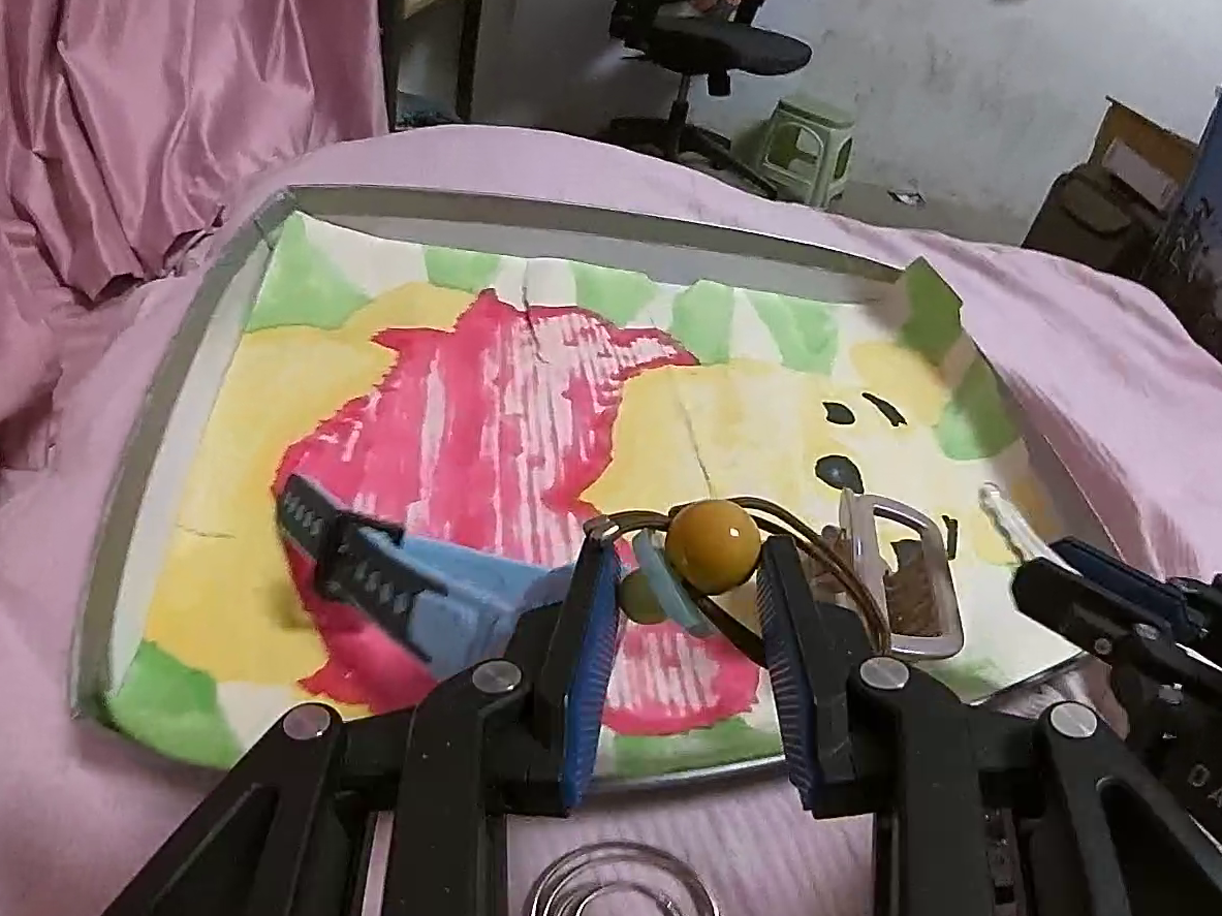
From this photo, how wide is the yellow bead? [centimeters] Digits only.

1.7

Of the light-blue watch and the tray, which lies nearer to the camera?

light-blue watch

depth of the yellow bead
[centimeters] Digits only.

11.2

